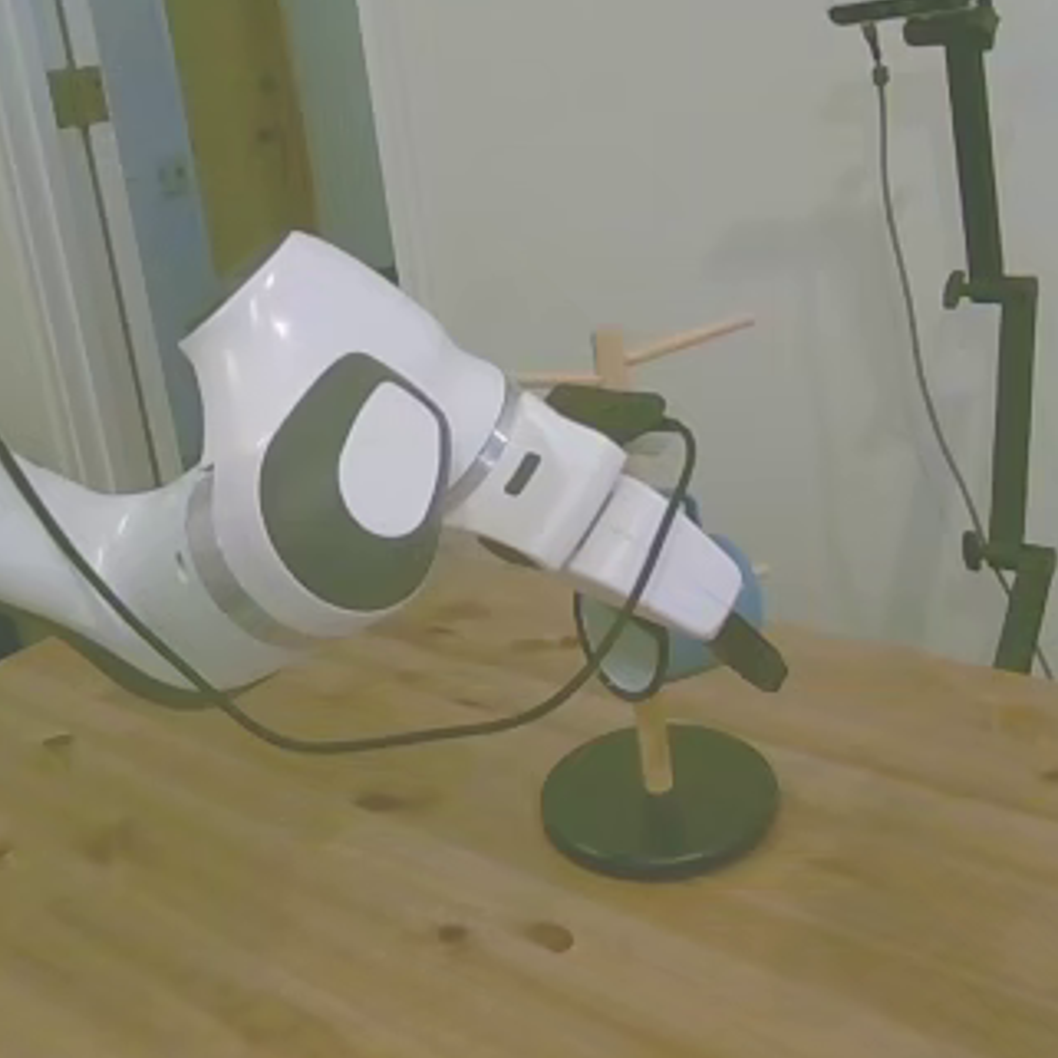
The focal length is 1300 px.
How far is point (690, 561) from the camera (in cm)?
57.3
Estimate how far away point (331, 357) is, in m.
0.545
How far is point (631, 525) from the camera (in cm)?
56.7
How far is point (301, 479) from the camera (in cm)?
49.5
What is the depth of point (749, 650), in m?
0.655
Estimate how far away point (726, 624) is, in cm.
64.2
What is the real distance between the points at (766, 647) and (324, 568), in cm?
27.2
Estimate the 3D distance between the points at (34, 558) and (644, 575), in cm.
25.7
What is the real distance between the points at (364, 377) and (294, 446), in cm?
4.6
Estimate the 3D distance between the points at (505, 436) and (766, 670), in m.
0.195
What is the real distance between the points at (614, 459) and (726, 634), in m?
0.134
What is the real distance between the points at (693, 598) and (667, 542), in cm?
2.8
